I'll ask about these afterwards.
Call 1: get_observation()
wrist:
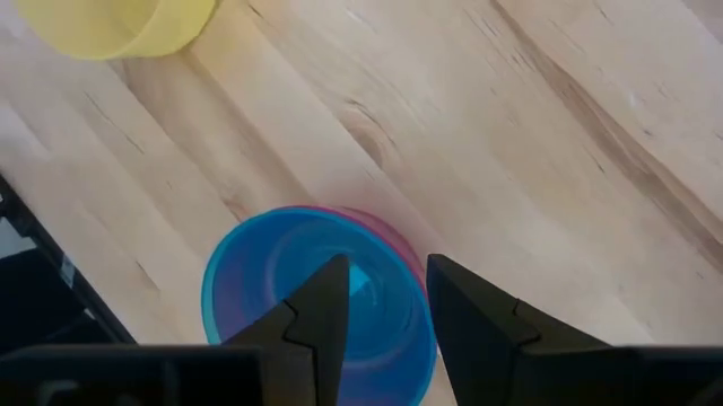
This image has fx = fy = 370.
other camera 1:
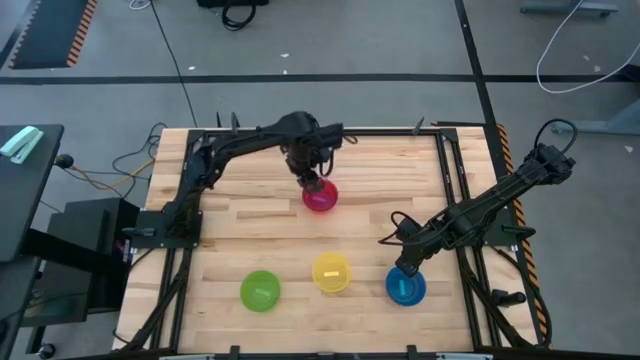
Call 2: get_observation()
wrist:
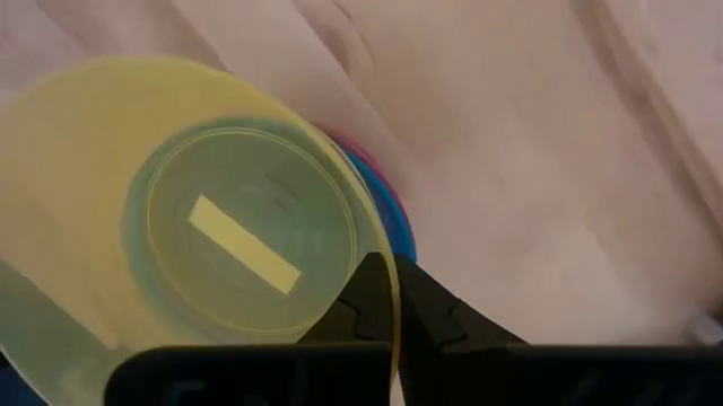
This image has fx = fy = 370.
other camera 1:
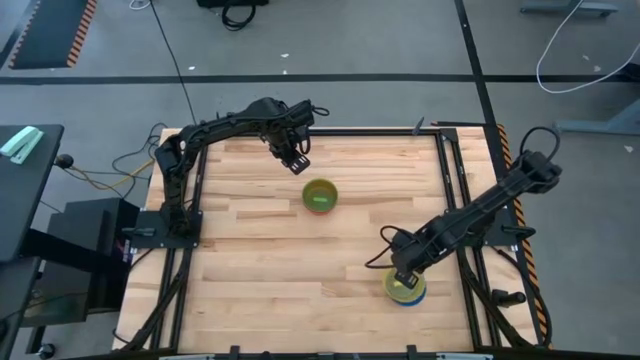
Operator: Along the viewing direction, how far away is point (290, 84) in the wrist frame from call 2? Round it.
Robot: 6 in
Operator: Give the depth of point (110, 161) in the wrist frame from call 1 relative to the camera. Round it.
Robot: 10 in
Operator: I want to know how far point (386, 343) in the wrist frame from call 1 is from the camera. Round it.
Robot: 8 in
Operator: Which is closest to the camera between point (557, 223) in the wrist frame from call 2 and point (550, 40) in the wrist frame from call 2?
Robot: point (550, 40) in the wrist frame from call 2
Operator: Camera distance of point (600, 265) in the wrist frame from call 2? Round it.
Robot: 7 in
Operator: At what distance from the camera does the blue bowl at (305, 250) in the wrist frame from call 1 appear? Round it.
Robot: 8 in
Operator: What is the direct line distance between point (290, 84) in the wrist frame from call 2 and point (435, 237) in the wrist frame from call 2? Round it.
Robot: 4 in
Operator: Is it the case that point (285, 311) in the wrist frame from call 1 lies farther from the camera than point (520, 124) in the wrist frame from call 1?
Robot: no
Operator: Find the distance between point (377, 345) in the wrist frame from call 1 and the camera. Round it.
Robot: 8 in
